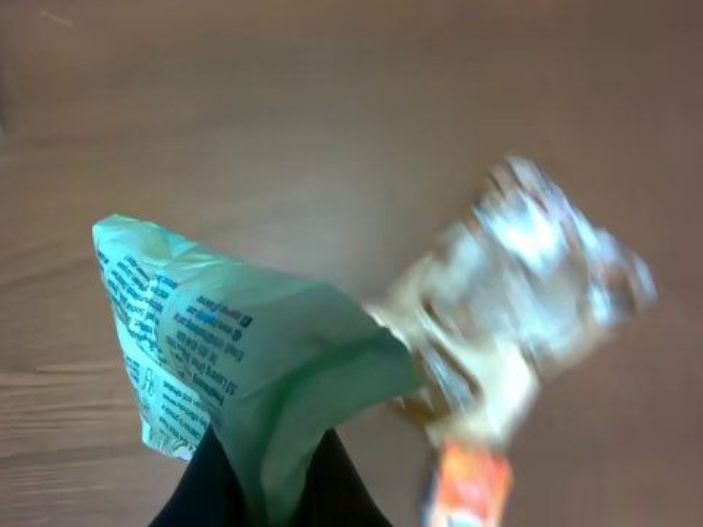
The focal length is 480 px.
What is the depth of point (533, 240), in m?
0.383
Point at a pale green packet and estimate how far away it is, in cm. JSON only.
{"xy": [259, 356], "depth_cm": 7.5}
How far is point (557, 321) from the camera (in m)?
0.391
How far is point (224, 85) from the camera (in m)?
0.444
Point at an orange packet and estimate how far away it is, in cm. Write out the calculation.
Position in the image: (472, 485)
Edge pixels: (435, 481), (504, 501)
Span in pixels = sqrt((504 - 435)^2 + (501 - 481)^2) = 72 px
Physical span: about 5.5 cm
Depth = focal length * physical span / span in pixels = 480 * 5.5 / 72 = 36.7 cm
